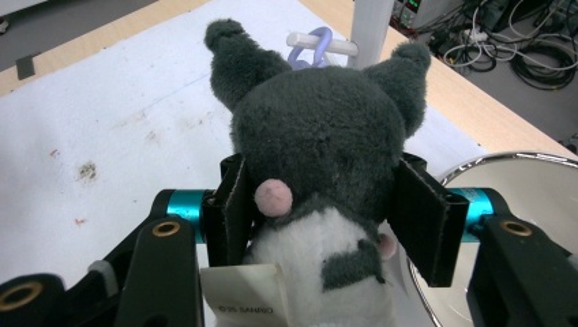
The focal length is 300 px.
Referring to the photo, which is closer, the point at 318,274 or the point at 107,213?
the point at 318,274

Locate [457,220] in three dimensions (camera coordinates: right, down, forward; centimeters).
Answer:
(4.1, 1.4, 7.2)

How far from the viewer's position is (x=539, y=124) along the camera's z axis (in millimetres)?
1067

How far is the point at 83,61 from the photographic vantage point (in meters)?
0.387

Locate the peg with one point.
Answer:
[304,41]

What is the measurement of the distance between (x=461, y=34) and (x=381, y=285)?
4.864 feet

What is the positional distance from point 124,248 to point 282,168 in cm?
4.6

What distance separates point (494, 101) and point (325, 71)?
1.047 feet

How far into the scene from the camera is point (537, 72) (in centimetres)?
114.4

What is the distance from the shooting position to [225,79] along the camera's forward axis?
0.363ft

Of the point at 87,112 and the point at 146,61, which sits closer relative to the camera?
the point at 87,112

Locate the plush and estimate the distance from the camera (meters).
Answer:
(316, 145), 0.086 meters

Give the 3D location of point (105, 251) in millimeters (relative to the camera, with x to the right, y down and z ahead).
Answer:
(-163, 78, 263)

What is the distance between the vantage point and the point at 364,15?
0.157 m

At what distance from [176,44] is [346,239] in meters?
0.394

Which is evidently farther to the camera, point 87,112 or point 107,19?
point 107,19

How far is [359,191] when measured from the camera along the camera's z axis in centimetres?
8.8

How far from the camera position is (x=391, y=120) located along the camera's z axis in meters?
0.090

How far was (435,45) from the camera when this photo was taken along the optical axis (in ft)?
4.080
